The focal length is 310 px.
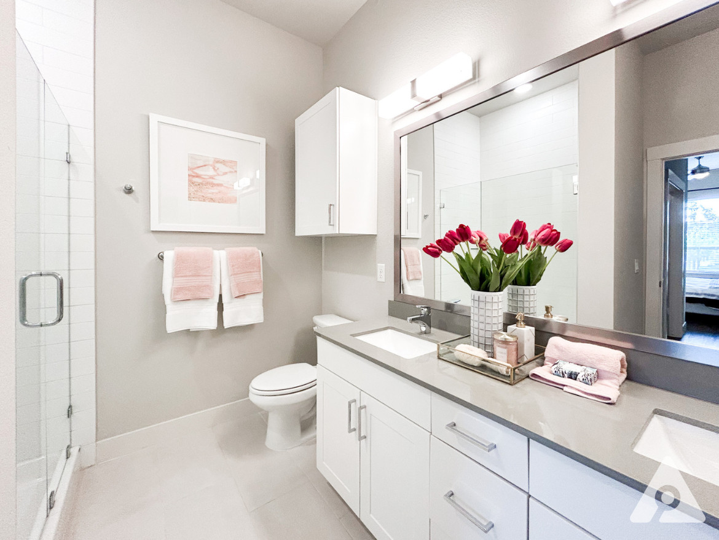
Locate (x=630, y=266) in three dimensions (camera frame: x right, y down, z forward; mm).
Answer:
(855, -13, 981)

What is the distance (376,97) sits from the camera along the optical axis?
1965 millimetres

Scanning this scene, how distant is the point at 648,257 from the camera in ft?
3.13

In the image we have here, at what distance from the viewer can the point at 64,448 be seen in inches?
61.7

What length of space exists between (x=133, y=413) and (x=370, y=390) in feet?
5.25

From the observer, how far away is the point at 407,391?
3.43 feet

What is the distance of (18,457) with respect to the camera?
963mm

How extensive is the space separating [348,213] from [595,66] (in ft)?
4.03

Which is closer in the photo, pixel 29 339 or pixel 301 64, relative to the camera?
pixel 29 339

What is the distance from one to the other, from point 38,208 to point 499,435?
184cm

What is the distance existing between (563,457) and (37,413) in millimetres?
1766

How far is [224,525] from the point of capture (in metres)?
1.38

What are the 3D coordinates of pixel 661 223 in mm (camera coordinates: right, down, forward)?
(903, -139, 929)

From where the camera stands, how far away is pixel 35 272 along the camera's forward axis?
119cm

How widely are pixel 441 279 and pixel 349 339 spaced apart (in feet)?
1.90

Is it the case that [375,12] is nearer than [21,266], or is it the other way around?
[21,266]

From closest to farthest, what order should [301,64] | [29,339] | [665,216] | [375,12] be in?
[665,216] < [29,339] < [375,12] < [301,64]

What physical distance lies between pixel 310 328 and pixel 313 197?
3.58 feet

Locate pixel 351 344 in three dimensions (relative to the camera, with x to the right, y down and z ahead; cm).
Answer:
(-3, 32, 132)

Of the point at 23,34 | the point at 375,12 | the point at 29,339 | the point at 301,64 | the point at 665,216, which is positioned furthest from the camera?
the point at 301,64

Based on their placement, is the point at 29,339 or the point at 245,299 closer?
the point at 29,339

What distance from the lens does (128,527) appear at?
1.37 m

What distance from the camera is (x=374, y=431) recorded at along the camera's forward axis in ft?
3.91
